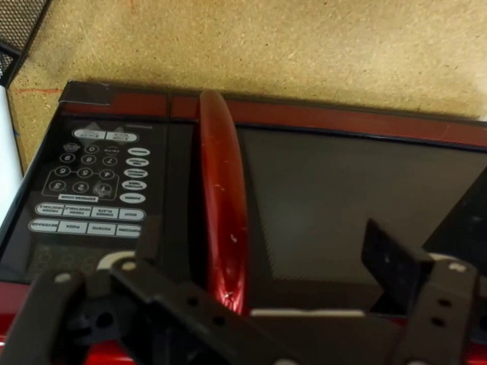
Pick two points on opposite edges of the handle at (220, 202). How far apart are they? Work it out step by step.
True size ≈ 2.3 cm
Opposite edges: (204, 203), (246, 201)
Size in pixels = sqrt((246 - 204)^2 + (203 - 201)^2) = 42 px
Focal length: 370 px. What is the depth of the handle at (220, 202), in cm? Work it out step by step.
Distance from the camera = focal length * true size / size in pixels = 370 * 2.3 / 42 = 20.3 cm
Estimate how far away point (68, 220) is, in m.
0.241
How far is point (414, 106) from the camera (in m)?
0.413
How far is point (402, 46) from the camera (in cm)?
36.9
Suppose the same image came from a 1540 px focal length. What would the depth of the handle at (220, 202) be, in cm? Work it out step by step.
Distance from the camera = focal length * true size / size in pixels = 1540 * 2.3 / 42 = 84.3 cm
